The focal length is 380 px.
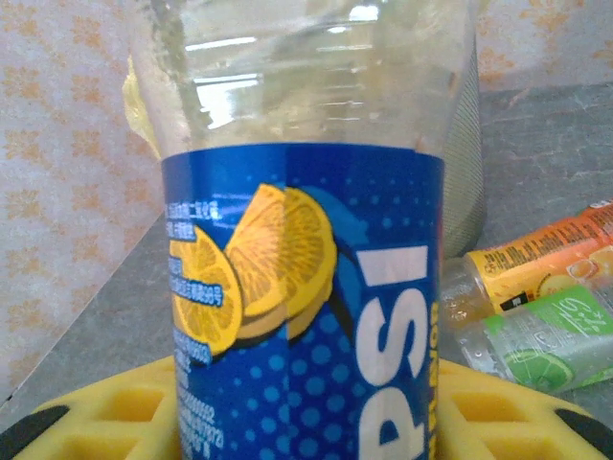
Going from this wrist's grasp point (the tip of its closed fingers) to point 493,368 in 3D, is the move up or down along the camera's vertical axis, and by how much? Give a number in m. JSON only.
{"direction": "down", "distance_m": 0.062}

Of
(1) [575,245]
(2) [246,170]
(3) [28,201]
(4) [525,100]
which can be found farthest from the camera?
(3) [28,201]

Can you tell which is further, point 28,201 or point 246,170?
point 28,201

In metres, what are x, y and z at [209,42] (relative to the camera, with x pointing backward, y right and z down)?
(-0.056, -0.015, -0.028)

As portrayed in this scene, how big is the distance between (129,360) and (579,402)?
49.3cm

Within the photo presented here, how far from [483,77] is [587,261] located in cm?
33.1

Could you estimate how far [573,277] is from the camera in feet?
0.91

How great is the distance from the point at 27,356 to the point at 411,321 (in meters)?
0.80

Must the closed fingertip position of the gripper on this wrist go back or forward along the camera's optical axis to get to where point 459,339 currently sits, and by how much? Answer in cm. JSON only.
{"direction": "forward", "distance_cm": 18.6}

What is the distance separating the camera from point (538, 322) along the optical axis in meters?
0.26

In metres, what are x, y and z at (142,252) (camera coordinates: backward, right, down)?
(-0.651, -0.294, 0.045)

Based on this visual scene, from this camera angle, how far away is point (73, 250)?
67.1 centimetres

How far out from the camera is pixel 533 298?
285 mm

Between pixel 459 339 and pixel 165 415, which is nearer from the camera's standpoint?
pixel 165 415

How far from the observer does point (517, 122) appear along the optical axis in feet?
1.51

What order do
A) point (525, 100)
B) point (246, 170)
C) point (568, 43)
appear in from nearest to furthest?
point (246, 170), point (568, 43), point (525, 100)

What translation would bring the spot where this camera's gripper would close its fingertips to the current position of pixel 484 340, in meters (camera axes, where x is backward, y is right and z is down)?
(-0.173, 0.124, 0.046)

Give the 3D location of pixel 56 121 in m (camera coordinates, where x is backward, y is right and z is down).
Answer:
(-0.623, -0.427, -0.177)

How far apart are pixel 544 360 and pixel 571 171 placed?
235mm

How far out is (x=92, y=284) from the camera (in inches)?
27.68

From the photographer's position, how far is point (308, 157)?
0.05 metres

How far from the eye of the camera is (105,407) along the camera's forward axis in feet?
0.22

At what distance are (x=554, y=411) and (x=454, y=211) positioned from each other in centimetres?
27.3

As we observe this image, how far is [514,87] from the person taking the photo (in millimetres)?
497

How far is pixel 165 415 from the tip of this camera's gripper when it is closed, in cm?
4.0

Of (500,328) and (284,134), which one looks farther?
(500,328)
